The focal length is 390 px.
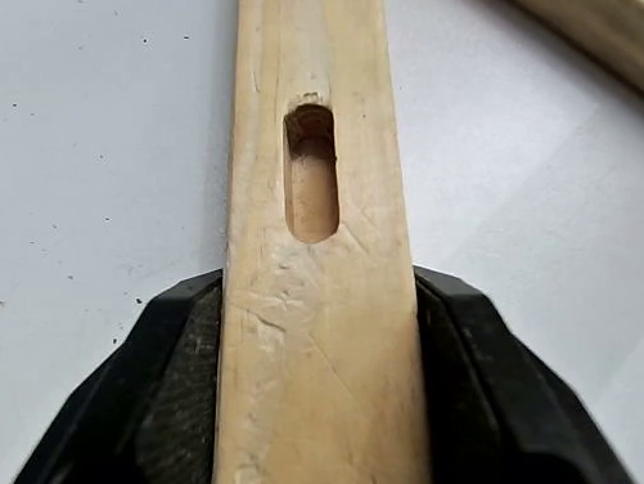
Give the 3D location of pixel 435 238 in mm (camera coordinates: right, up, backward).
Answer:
(29, 1, -102)

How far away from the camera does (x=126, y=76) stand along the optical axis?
117 millimetres

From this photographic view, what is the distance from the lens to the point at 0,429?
8.3 centimetres

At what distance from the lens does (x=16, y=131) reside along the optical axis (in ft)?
0.360

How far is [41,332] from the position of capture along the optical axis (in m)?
0.091

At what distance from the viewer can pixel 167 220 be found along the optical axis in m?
0.102

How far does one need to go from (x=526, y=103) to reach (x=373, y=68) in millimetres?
52

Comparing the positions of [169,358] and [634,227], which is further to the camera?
[634,227]

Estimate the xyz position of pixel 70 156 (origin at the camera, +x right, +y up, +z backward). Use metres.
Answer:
(-0.070, 0.024, -0.107)

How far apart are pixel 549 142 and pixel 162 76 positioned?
114mm

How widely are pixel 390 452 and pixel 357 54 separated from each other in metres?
0.086

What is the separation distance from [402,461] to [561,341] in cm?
5.2

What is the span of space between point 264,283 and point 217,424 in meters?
0.027

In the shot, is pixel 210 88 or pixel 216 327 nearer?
pixel 216 327

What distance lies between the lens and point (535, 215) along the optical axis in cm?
10.4

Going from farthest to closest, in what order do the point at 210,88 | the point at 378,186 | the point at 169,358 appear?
1. the point at 210,88
2. the point at 378,186
3. the point at 169,358

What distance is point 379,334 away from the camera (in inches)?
2.86

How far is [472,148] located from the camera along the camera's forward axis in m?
0.110

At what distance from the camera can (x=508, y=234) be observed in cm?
10.2

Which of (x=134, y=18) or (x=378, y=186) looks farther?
(x=134, y=18)

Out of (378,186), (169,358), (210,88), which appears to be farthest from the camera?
(210,88)

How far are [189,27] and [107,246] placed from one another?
7.5cm

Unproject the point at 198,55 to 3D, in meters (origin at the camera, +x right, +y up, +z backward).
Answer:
(-0.038, 0.058, -0.121)
